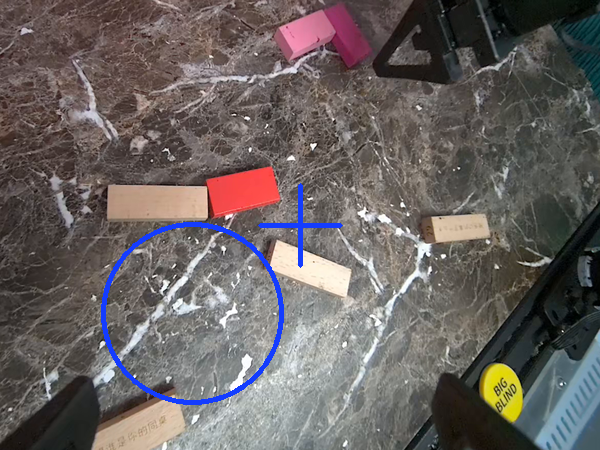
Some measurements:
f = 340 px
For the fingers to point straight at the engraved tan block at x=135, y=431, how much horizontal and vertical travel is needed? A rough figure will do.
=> Left 8 cm / down 15 cm
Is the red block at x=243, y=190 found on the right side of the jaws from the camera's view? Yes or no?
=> No
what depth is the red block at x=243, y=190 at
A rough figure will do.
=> ~29 cm
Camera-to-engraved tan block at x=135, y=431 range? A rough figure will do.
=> ~23 cm
